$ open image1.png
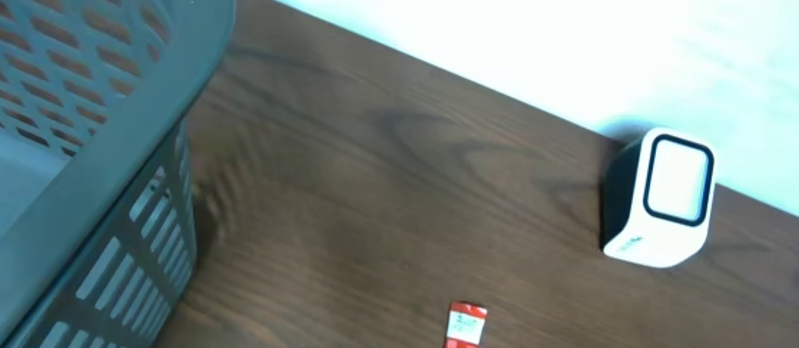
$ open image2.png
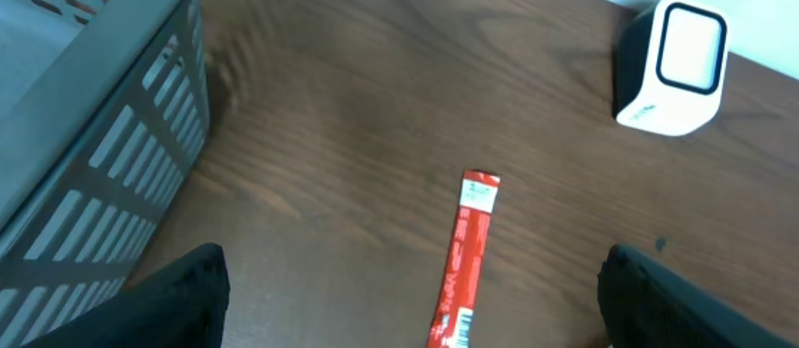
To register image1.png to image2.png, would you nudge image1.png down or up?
Up
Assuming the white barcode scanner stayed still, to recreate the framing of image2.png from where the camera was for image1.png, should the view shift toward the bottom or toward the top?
Toward the bottom
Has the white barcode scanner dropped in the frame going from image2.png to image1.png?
Yes
